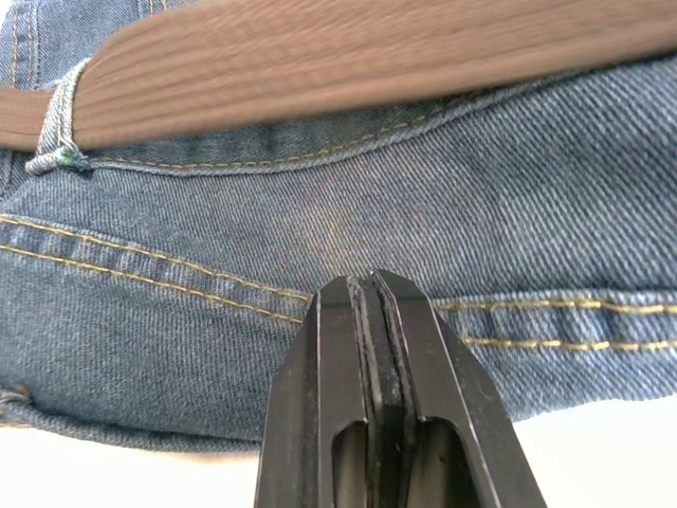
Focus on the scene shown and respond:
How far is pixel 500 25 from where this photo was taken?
0.082 m

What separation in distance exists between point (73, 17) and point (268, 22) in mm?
134

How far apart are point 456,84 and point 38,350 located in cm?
12.1

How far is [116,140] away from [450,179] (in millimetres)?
95

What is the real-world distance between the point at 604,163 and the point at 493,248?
26 millimetres

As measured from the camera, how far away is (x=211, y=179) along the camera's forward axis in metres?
0.116

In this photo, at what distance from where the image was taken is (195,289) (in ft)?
0.340

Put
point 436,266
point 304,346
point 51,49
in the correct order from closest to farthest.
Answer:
point 304,346 → point 436,266 → point 51,49

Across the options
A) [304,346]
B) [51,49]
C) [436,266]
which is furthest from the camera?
[51,49]

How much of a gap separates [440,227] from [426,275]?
0.038 feet

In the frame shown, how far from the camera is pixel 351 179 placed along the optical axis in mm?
103

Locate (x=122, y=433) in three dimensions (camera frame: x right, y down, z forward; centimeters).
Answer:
(-5.6, 4.9, 10.7)

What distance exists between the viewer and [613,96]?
0.247 ft

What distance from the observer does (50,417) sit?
0.373 feet

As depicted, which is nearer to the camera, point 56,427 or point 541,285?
point 541,285

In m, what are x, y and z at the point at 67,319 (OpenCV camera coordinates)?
(-0.070, 0.019, 0.107)

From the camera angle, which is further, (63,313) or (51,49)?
(51,49)

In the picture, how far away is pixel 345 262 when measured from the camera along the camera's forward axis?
0.329 ft

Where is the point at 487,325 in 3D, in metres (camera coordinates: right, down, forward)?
(0.032, 0.017, 0.085)

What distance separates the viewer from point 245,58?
0.106 metres

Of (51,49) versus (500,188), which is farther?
(51,49)

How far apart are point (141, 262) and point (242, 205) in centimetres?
3.0

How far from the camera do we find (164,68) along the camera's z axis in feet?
0.378
